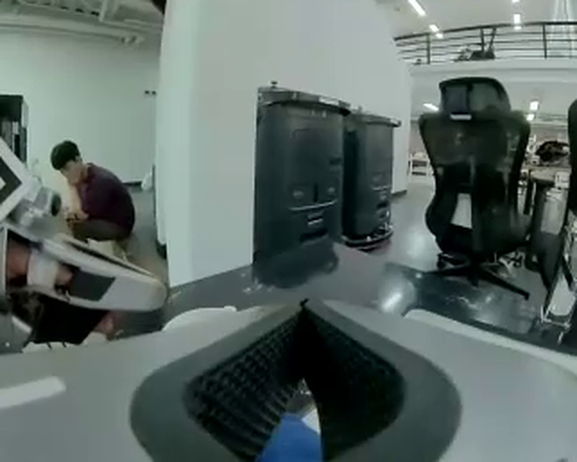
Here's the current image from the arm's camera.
what's the real distance the spot at (x=540, y=58) to the spot at (x=500, y=183)
=> 4.60 m.
what's the real distance the spot at (x=425, y=104) to the spot at (x=518, y=61)
=> 2.31 m.
what's the real distance the spot at (x=559, y=153) to the spot at (x=416, y=104)
=> 4.46 m.
What margin of depth does the spot at (x=416, y=104) have over the spot at (x=518, y=61)?
=> 2.19 m.
Guess how far the spot at (x=133, y=325) is from the lens.
=> 0.33 m.
Given the spot at (x=500, y=183) and the spot at (x=559, y=153), return the one closer to the camera.
=> The spot at (x=500, y=183).
What depth would a depth sensor at the camera report for the spot at (x=540, y=58)?
=> 2.83 m.
